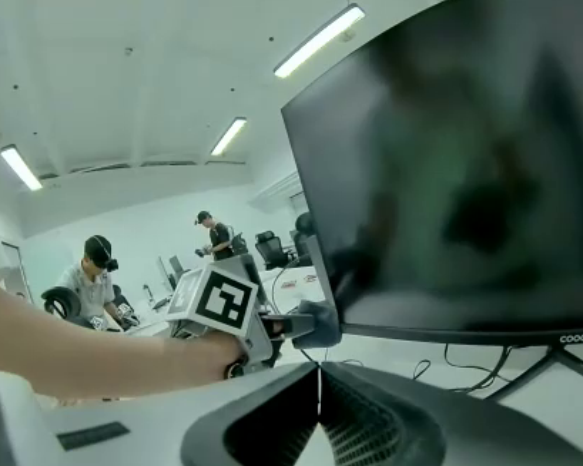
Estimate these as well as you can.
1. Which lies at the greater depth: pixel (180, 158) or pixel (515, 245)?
pixel (180, 158)
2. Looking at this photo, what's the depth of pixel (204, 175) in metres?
approx. 4.55 m
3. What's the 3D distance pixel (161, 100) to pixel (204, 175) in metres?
approx. 1.96 m
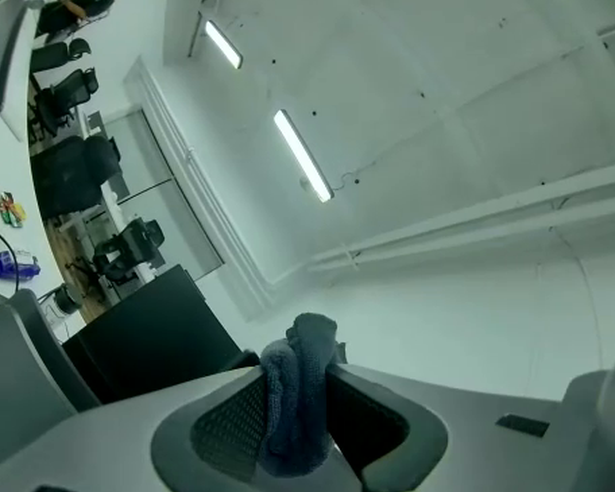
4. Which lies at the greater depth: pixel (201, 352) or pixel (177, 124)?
pixel (177, 124)
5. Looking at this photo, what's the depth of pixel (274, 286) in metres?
approx. 2.85 m
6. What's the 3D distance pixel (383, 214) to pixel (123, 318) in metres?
approx. 2.60 m
